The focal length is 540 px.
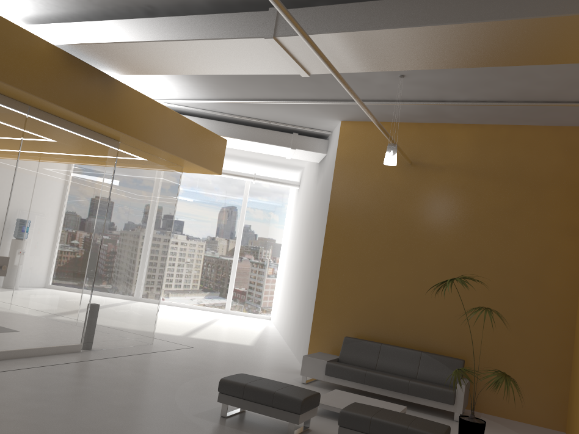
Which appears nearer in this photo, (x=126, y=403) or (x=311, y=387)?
(x=126, y=403)

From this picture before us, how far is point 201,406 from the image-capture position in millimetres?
6220

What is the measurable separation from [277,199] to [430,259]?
939 centimetres

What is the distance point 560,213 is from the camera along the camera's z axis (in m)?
8.20

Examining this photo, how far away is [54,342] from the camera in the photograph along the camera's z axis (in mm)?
7719

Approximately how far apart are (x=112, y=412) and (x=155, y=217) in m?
4.47

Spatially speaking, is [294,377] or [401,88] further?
[294,377]

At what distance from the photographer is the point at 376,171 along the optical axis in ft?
31.0

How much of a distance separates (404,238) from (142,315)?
4696 millimetres

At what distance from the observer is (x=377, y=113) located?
29.8ft

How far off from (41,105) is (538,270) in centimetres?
739

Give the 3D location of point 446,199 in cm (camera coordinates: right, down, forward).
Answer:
(257, -29, 890)

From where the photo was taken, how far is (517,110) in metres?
7.97

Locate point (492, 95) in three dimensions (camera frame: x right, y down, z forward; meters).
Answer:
(2.82, -1.69, 7.53)

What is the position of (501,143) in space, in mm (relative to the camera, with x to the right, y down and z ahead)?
(3383, -1182, 8680)

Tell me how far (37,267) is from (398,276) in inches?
217

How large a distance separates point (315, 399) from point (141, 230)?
466 centimetres

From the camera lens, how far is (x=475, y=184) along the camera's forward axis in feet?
28.7

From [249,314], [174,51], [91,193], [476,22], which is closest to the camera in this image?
[476,22]

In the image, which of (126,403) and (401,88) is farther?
(401,88)

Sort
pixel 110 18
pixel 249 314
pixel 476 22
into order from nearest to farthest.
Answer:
1. pixel 476 22
2. pixel 110 18
3. pixel 249 314

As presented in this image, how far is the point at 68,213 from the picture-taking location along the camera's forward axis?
7.73 meters

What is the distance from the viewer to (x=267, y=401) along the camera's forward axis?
5700 millimetres
